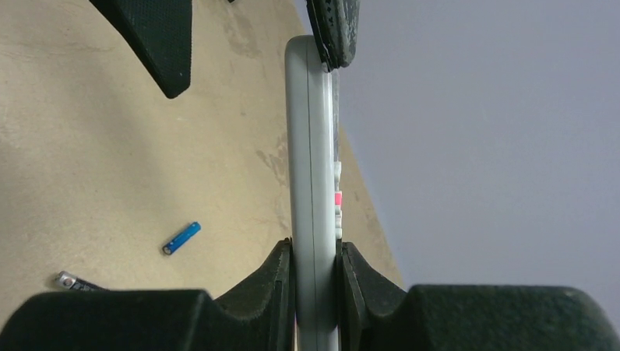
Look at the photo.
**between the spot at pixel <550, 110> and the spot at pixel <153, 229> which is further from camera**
The spot at pixel <550, 110>

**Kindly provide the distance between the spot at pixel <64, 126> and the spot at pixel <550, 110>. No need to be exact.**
73 cm

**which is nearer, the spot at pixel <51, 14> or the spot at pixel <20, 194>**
The spot at pixel <20, 194>

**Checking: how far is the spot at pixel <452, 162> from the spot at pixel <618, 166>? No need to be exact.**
29 cm

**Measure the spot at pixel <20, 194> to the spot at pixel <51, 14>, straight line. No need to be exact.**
16 cm

